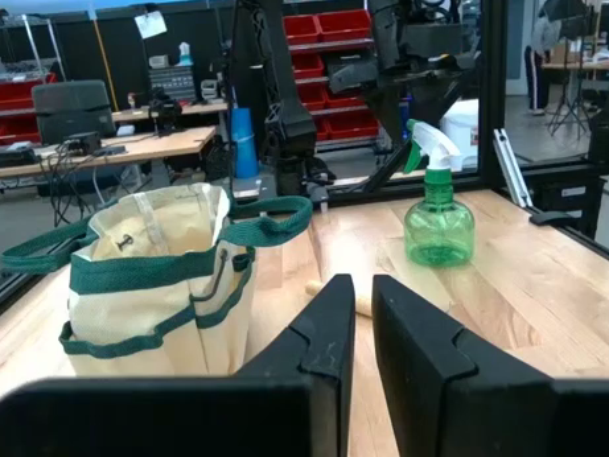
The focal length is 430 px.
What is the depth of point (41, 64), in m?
4.10
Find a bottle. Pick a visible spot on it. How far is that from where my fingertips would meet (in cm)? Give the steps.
Where the fingertips would meet: pixel (365, 297), depth ≈ 11.0 cm
Bottle: pixel (437, 219), depth ≈ 50.1 cm
Forward = object depth - fingertip depth = 50.1 - 11.0 = 39.1 cm
Right of the fingertips ≈ 12.1 cm
Down from the fingertips ≈ -2.3 cm
Distance = sqrt(forward^2 + right^2 + down^2) = sqrt(39.1^2 + 12.1^2 + (-2.3)^2) = 41.0 cm
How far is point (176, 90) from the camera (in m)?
4.40
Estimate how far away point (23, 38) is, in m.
4.04
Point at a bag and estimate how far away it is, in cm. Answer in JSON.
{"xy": [161, 270], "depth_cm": 25.6}
